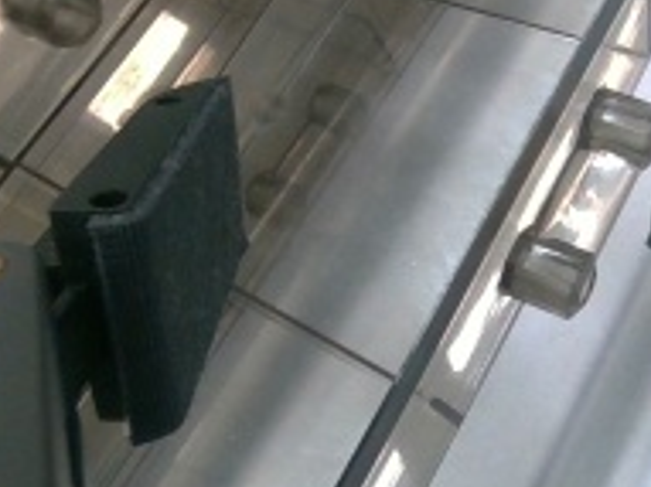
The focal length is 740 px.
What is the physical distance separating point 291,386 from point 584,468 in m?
0.064

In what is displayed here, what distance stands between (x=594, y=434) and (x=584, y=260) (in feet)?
0.165

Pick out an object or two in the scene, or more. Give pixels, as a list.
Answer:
- small transparent bar handle (577, 199)

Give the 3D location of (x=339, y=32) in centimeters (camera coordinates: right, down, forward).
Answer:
(0.3, -4.7, 16.3)

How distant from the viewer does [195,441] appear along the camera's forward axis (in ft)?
0.558

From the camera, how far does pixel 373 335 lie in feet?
0.531

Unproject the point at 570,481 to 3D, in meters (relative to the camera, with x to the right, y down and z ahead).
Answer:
(0.045, 0.043, 0.133)

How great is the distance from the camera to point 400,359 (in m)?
0.157

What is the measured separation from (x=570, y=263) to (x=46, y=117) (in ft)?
0.281

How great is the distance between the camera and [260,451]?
0.162m

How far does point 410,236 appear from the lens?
0.168 meters

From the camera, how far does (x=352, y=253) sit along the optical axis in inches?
6.80

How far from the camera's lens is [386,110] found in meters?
0.185

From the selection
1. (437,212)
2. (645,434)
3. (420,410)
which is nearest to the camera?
(420,410)

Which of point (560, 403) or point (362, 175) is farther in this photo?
point (362, 175)

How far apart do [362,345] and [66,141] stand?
0.073 metres

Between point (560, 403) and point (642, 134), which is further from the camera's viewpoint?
point (560, 403)

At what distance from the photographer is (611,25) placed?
9.8cm
